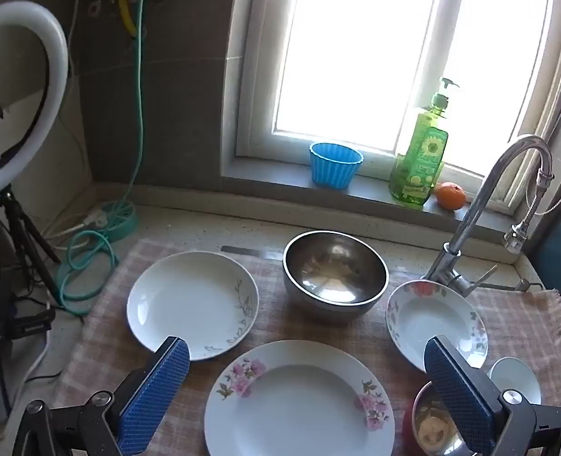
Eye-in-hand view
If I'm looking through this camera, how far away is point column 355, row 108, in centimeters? 58.9 cm
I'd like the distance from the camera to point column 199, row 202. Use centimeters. 58.9 cm
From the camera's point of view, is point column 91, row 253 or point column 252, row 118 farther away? Point column 252, row 118
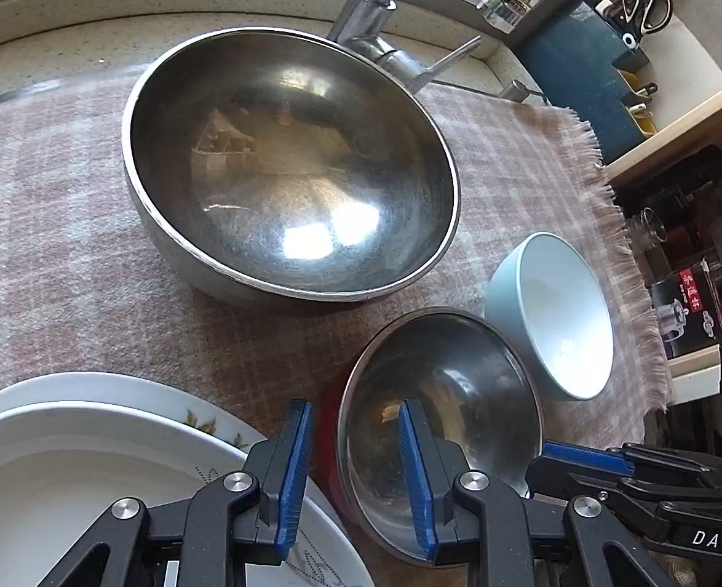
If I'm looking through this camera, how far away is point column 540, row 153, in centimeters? 39.4 cm
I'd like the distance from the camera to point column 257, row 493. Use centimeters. 7.4 cm
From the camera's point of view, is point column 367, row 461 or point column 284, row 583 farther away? Point column 367, row 461
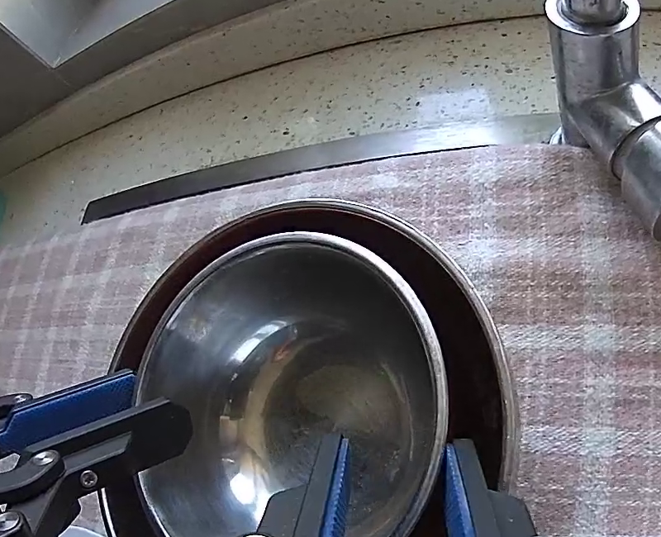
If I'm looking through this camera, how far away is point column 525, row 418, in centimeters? 17.1 cm
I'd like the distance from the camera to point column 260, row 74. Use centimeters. 38.7 cm
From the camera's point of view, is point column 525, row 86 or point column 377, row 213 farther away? Point column 525, row 86
